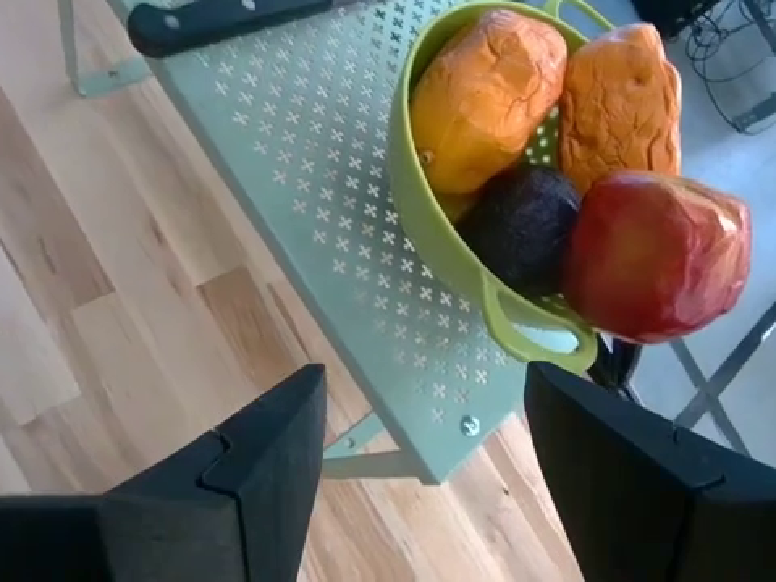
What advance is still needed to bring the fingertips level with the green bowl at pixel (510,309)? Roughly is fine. 8cm
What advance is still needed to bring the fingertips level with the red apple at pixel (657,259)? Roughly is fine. 6cm
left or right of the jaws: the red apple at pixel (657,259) right
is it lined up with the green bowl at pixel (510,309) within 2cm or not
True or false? false
